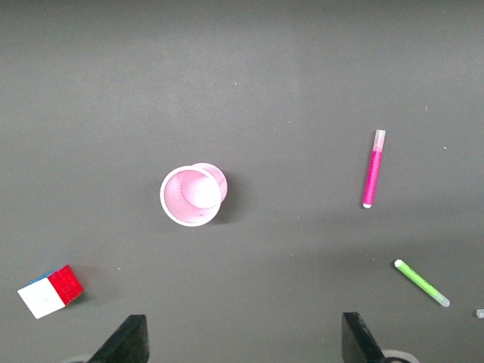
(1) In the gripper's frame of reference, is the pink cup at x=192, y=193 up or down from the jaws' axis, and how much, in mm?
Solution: It's 54 millimetres up.
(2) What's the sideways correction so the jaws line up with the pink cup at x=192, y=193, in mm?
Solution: From here, 119 millimetres to the left.
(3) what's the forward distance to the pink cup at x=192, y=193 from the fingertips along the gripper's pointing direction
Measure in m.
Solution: The pink cup at x=192, y=193 is 0.417 metres ahead.
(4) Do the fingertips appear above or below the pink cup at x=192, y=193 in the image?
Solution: In the image, the fingertips are below the pink cup at x=192, y=193.
